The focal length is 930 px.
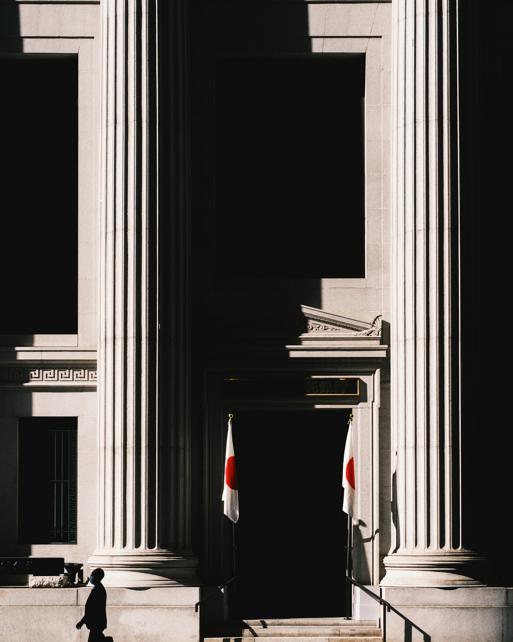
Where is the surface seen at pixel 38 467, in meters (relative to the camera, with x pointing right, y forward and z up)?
(-4.87, 20.95, -3.28)

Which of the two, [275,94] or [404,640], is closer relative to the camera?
[404,640]

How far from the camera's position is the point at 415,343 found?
19425mm

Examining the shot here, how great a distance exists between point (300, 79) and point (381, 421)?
8.19 meters

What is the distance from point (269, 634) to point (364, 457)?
4.33 metres

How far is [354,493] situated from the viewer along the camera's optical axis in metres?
20.2

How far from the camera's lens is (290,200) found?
21757mm

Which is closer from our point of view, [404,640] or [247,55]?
[404,640]

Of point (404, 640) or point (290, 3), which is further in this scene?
point (290, 3)

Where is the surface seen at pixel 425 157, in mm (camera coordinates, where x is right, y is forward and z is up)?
(3548, 19569, 3442)

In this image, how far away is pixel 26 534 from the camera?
20.7 m

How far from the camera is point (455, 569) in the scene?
60.9 ft

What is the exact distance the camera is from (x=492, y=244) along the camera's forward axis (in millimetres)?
20995

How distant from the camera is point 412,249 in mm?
19547

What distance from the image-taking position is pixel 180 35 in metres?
20.3

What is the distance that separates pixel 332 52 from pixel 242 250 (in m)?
5.04

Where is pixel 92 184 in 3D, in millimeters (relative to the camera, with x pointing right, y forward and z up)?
(-3740, 21419, 3107)

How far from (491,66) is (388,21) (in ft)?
8.42

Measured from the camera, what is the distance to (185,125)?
20.4 meters

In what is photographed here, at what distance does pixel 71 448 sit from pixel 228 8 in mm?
10690

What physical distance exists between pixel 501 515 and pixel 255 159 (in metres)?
9.78
